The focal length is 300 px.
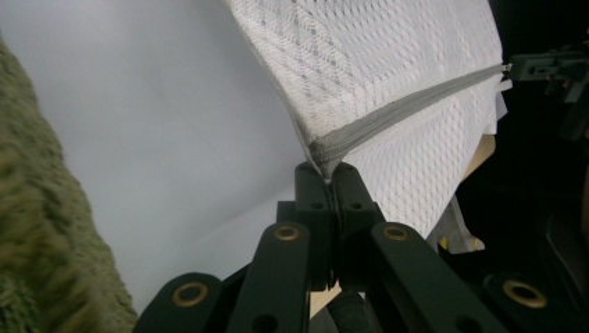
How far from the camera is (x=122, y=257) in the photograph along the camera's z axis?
6.09 inches

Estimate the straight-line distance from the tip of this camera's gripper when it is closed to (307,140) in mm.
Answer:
19

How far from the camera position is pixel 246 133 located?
0.207 m

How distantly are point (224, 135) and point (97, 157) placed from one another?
7.2 centimetres

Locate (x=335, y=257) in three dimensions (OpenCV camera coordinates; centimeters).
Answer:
(1.2, 2.6, 8.5)

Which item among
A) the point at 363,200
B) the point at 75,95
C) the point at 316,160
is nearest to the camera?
the point at 363,200

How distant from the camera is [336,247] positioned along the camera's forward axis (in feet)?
0.273

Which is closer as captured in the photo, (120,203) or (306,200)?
(306,200)

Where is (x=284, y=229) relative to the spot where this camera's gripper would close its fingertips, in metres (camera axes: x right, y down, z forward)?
(-0.013, 0.009, -0.039)

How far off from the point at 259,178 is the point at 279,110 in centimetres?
5.5

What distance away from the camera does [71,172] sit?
14.6 centimetres

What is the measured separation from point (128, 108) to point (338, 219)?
0.140 metres

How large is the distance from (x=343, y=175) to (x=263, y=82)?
0.139 metres

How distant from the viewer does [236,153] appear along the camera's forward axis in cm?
20.1

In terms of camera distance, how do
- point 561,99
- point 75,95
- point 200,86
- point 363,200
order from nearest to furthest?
point 363,200
point 75,95
point 200,86
point 561,99

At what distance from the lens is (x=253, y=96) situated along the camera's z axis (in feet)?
0.702

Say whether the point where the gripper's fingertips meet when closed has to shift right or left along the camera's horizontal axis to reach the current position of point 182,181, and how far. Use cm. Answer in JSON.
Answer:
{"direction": "left", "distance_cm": 7.6}

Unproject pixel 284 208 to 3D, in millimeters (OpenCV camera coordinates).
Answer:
(-3, 13, 89)

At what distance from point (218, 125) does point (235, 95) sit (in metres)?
0.026

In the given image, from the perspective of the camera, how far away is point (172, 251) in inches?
6.67

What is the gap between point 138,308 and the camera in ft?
0.510

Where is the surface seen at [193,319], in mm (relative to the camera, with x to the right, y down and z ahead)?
(-17, 26, 50)

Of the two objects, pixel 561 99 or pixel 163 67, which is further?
pixel 561 99

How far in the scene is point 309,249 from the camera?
67 millimetres

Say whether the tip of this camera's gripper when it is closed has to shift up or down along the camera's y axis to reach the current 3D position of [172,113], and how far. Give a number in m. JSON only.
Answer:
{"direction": "up", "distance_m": 0.038}

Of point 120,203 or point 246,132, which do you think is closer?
point 120,203

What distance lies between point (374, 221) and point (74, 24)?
180mm
